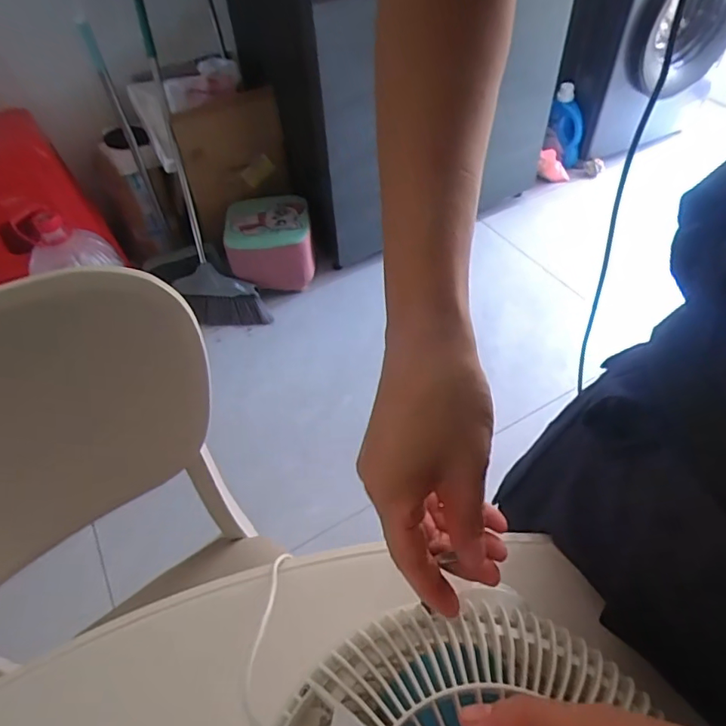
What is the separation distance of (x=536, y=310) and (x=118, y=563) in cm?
133.5

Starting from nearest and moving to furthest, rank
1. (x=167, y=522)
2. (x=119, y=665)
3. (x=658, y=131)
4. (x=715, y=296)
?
1. (x=715, y=296)
2. (x=119, y=665)
3. (x=167, y=522)
4. (x=658, y=131)

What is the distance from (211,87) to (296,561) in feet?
4.878

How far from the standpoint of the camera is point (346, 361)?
1512 millimetres

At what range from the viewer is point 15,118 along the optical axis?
1351 millimetres

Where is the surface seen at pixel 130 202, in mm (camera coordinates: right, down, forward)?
(-713, -493, 1611)

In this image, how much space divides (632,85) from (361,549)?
1.975 m

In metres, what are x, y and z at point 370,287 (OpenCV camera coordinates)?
(0.025, -0.236, 1.633)

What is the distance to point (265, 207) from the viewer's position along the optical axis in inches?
63.57

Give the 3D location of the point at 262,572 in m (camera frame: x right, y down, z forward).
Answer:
(-0.075, 0.156, 0.389)

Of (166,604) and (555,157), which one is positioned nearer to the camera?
(166,604)

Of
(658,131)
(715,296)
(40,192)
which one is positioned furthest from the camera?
(658,131)

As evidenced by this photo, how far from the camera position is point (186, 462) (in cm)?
59.3

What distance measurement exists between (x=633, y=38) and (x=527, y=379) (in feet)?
3.803

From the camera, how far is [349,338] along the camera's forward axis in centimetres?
154.7

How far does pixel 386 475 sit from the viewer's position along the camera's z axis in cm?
23.1

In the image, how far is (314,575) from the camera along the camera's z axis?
38.7 cm

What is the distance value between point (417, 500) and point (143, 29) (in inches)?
67.76

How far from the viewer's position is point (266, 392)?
1.404 metres

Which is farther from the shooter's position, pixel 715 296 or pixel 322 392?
pixel 322 392

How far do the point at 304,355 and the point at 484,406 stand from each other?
1290 mm

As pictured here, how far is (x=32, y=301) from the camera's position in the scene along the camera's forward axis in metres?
0.447

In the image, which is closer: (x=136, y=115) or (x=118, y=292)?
(x=118, y=292)
